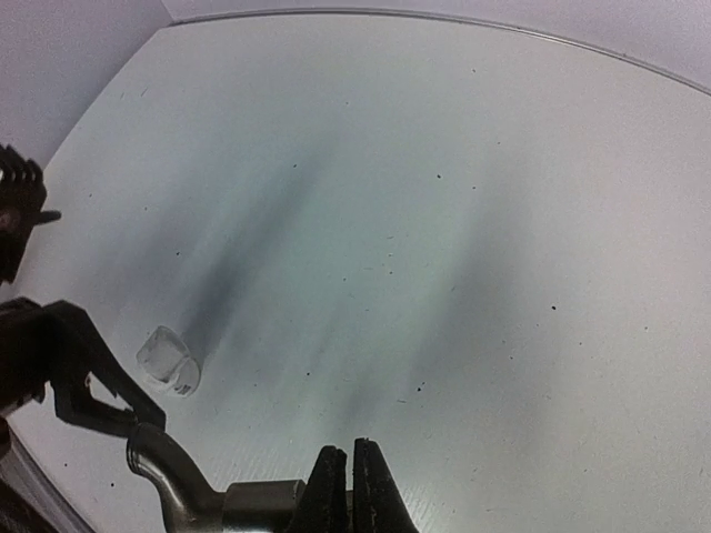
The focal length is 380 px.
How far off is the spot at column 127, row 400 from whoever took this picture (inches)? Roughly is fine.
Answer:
6
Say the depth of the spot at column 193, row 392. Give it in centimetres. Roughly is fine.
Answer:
29
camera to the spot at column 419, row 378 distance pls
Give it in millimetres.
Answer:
262
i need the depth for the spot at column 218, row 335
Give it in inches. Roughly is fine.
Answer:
12
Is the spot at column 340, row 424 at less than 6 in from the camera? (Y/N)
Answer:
N
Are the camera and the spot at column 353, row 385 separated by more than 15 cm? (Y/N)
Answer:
Y
